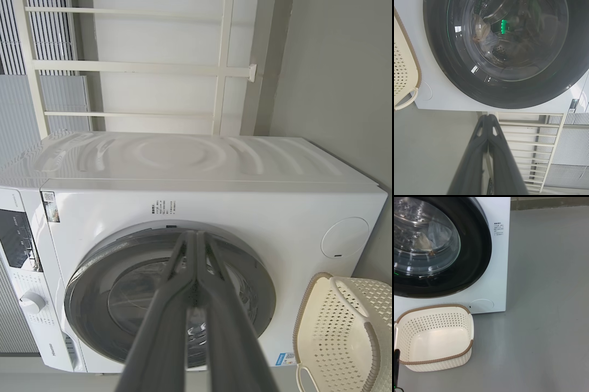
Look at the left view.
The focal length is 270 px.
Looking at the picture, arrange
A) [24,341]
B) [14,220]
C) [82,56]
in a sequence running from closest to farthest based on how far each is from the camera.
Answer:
[14,220]
[82,56]
[24,341]

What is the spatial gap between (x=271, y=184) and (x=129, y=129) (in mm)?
886

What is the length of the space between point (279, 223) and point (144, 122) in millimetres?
886

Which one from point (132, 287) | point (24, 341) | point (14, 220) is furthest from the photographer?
point (24, 341)

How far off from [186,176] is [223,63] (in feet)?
2.550

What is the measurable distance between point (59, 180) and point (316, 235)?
518mm

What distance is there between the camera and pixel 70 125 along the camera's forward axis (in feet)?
4.022

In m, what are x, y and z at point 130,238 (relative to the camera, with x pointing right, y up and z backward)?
(-0.117, -0.077, -0.475)

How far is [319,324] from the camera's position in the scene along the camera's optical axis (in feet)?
2.094

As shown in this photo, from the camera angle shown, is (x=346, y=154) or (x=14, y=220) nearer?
(x=14, y=220)

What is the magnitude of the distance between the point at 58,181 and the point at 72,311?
0.895ft

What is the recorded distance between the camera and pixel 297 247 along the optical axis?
22.05 inches

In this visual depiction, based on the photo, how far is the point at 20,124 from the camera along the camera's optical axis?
4.132ft

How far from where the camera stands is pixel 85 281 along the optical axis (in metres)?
0.507

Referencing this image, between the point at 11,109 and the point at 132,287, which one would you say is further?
the point at 11,109

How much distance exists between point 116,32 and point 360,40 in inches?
35.49

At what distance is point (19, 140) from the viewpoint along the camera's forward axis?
4.246 feet

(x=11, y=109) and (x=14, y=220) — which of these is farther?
(x=11, y=109)

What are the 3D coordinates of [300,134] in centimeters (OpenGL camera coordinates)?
(36.2, 21.2, -92.8)

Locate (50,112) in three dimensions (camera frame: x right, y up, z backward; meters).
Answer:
(-0.650, 0.376, -1.160)

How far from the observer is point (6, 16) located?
1.079 meters

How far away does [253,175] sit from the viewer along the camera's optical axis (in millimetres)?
558

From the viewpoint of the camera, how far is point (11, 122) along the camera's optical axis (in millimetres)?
1254
